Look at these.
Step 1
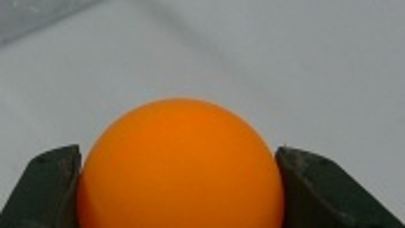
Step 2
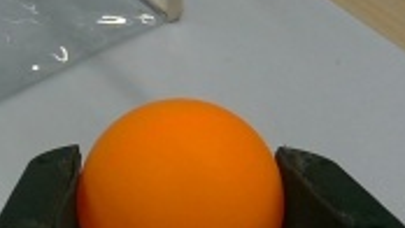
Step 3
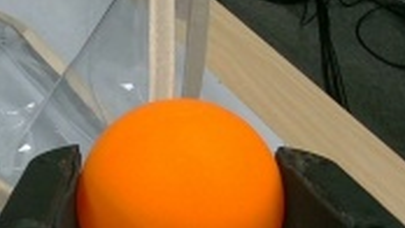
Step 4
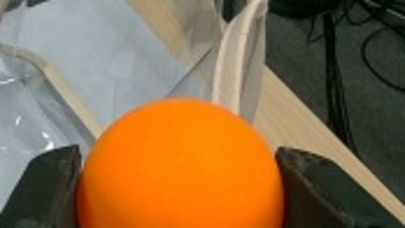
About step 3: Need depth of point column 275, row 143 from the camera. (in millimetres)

409

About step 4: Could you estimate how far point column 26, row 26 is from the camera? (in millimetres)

433

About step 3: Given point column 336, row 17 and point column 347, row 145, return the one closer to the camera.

point column 347, row 145

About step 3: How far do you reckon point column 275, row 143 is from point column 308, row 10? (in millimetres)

1347

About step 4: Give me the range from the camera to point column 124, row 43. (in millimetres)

457

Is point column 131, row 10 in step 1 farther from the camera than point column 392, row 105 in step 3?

No.

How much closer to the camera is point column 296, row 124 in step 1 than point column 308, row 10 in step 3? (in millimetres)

1429

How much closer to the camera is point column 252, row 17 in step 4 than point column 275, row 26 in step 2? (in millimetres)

172

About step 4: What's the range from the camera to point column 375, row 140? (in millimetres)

1426

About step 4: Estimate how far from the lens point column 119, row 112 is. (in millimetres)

405

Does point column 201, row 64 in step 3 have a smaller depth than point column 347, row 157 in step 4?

Yes.

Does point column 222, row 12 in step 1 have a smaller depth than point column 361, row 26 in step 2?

Yes.

